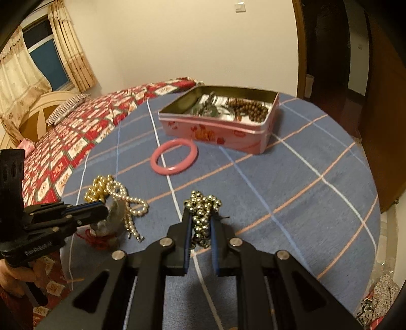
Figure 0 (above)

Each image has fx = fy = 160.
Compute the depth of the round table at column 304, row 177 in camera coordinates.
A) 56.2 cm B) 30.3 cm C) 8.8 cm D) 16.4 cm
D
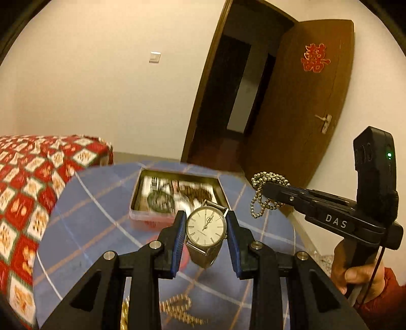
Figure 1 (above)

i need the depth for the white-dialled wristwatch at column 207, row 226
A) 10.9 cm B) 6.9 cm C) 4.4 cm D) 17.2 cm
A
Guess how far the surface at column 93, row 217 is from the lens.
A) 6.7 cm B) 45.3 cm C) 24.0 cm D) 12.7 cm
C
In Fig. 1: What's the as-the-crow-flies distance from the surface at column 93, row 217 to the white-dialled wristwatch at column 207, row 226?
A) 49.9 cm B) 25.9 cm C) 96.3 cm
B
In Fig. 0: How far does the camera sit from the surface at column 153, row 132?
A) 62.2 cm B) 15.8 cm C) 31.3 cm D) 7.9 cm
C
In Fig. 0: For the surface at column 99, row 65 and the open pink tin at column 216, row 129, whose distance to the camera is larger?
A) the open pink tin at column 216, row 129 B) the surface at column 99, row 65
B
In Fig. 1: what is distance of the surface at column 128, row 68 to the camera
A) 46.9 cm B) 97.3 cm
B
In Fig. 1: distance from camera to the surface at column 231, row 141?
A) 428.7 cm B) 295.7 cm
B
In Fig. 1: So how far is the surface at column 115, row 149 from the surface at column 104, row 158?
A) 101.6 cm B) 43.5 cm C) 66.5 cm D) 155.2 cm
A
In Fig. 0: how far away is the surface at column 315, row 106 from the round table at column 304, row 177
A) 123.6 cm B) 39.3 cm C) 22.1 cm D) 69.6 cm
C
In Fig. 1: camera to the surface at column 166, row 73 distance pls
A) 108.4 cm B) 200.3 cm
A
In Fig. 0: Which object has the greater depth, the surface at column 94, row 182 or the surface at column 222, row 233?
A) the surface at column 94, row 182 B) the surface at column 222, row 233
A
